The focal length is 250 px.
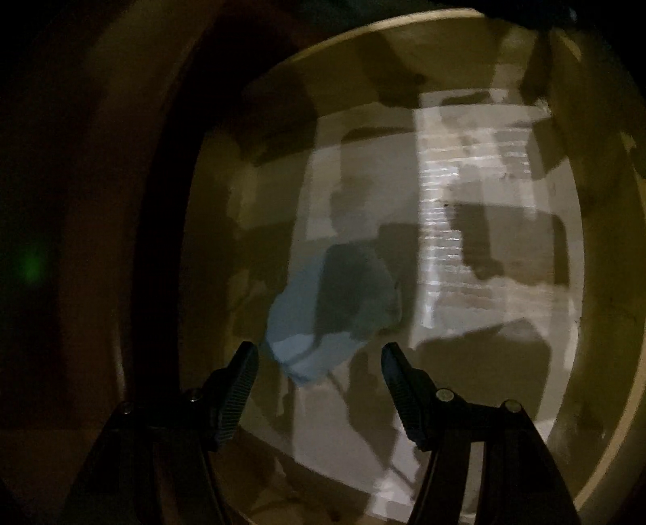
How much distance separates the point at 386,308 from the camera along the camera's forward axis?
0.465ft

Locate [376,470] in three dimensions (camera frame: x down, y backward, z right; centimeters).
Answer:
(13.4, -13.2, 4.0)

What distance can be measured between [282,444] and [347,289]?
0.487 ft

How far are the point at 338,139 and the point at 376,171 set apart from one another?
0.047m

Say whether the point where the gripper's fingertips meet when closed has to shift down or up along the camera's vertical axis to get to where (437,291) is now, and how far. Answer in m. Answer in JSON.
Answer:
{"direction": "up", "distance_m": 0.028}

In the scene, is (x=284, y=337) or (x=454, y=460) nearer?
(x=454, y=460)

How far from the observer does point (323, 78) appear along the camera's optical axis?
0.145m

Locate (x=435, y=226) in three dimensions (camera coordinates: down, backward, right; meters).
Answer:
(-0.029, -0.127, 0.066)

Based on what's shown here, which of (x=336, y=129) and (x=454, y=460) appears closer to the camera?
(x=454, y=460)

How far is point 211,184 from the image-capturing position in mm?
210

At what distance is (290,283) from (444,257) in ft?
0.365

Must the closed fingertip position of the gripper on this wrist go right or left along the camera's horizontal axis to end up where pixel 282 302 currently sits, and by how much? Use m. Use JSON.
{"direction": "left", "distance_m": 0.028}

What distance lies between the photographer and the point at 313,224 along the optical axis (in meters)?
0.177

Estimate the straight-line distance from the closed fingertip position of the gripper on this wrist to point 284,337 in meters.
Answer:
0.062

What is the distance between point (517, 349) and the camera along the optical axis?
95mm

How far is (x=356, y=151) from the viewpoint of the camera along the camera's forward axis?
0.159 metres

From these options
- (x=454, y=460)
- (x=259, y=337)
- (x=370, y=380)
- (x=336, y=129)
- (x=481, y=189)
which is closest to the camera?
(x=454, y=460)

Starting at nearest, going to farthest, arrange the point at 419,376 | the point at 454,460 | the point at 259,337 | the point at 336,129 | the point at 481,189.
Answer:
1. the point at 454,460
2. the point at 419,376
3. the point at 481,189
4. the point at 336,129
5. the point at 259,337

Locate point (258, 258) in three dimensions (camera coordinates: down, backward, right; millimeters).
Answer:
(-17, -209, -52)

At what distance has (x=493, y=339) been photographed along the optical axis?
0.104 m

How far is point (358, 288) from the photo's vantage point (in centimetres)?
15.4

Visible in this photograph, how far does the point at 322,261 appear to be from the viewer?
17.1cm

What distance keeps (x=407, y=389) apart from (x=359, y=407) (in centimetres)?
8.5

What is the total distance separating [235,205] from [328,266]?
0.425 ft

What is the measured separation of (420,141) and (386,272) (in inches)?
3.47

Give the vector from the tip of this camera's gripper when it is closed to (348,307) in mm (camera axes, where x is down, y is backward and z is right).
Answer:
(-16, -27, 19)

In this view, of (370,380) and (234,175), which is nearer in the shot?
(370,380)
